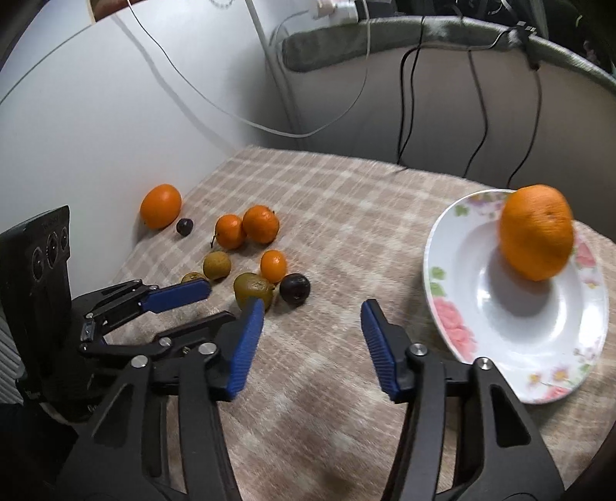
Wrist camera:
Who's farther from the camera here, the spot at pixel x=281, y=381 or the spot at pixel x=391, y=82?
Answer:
The spot at pixel x=391, y=82.
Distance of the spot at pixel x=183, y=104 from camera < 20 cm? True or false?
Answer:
False.
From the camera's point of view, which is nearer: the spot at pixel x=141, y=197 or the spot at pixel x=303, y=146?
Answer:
The spot at pixel x=141, y=197.
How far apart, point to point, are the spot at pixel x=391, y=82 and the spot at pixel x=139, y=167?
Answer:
Roughly 43.3 cm.
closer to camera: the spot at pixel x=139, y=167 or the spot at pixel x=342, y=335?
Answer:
The spot at pixel x=342, y=335.
